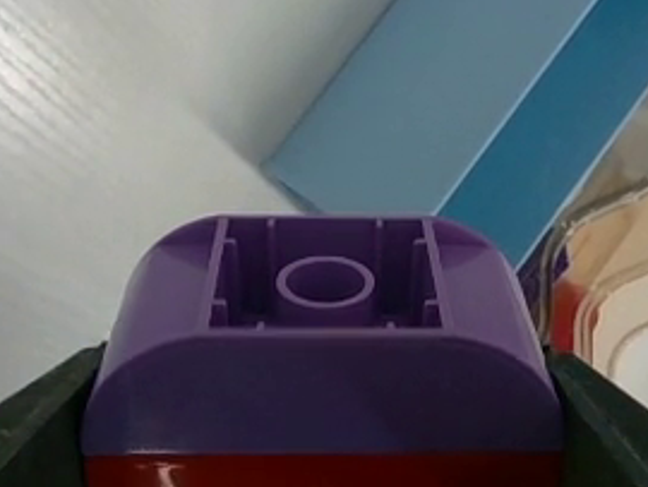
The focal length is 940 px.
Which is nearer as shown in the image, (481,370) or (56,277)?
(481,370)

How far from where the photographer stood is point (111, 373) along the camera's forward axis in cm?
11.9

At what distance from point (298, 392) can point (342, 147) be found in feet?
0.704

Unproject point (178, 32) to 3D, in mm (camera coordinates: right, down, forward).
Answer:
(-44, -64, 287)

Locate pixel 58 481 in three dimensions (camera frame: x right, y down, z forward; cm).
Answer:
(-3.2, 2.9, 11.5)

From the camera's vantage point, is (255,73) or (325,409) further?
(255,73)

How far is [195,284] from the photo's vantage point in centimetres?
13.2

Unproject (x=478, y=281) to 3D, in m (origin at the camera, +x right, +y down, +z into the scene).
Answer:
(0.022, 0.005, 0.134)

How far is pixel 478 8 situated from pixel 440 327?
232 mm

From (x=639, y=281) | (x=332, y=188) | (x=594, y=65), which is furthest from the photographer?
(x=639, y=281)

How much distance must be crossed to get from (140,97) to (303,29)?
0.217 ft

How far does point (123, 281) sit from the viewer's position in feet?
1.037

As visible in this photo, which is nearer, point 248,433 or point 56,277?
point 248,433

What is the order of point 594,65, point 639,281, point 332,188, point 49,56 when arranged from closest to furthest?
point 49,56 < point 332,188 < point 594,65 < point 639,281

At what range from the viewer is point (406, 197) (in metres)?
0.305

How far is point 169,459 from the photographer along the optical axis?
4.86 inches

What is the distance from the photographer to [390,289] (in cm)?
14.7

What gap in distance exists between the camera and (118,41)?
274mm

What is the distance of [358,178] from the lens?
317 mm

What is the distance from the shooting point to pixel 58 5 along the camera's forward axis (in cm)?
25.6

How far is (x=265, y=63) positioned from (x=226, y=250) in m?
0.188

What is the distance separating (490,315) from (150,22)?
0.185 m

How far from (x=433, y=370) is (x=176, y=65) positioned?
0.197 metres
